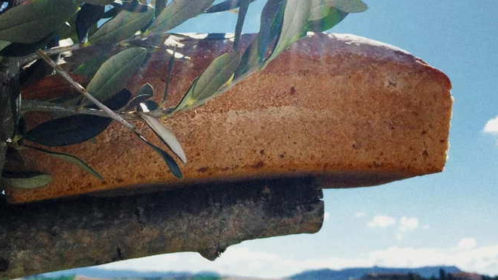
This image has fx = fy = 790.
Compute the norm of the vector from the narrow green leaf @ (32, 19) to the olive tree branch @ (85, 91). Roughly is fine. About 0.06 m.
